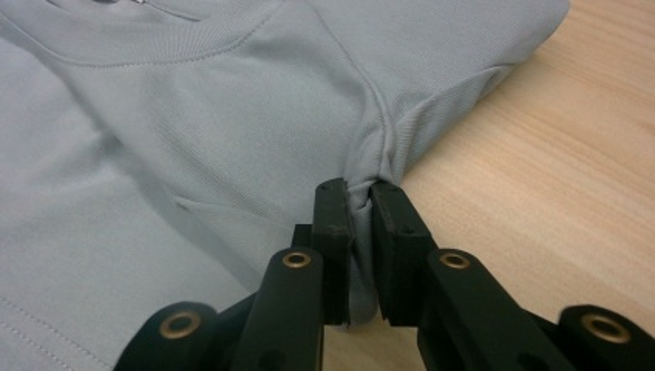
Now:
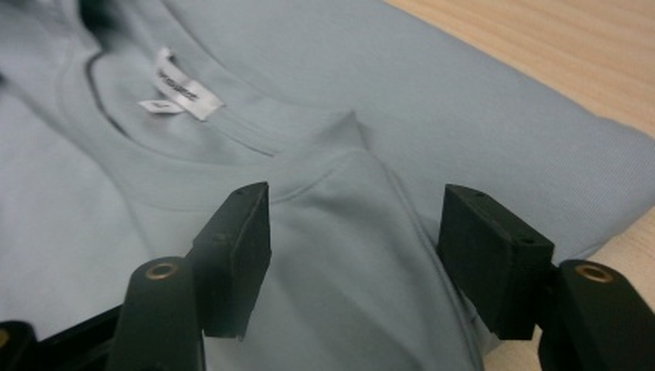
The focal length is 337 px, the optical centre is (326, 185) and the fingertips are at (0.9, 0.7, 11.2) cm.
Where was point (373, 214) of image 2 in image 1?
[308, 50]
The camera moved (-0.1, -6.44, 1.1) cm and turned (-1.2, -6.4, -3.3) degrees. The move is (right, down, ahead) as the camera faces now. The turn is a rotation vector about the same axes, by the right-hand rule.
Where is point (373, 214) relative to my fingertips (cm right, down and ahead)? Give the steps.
Same point in image 1: (308, 50)
Lens distortion: small
With the camera's turn undone = (308, 50) rotated by (1.2, 6.4, 3.3) degrees = (354, 42)
Shift in y = 42 - 214 = -172 px
Pixels from centre = 42 - 185 = -143 px
Depth = (focal length * move down - pixels from centre * move ahead) / shift = (337 * (-6.44) - (-143) * 1.1) / (-172) = (-2170.28 - (-157.3)) / (-172) = -2012.98 / (-172) = 11.7 cm
Right of the camera = (x - centre x) * depth / focal length = (373 - 326) * 11.7 / 337 = 1.6 cm
Down from the camera = (y - centre y) * depth / focal length = (214 - 185) * 11.7 / 337 = 1.0 cm
Offset = (right, down, depth) - fingertips = (1.6, 1.0, 11.7) - (0.9, 0.7, 11.2) = (0.7, 0.3, 0.5) cm
If I closed now, would that point be between the fingertips? yes
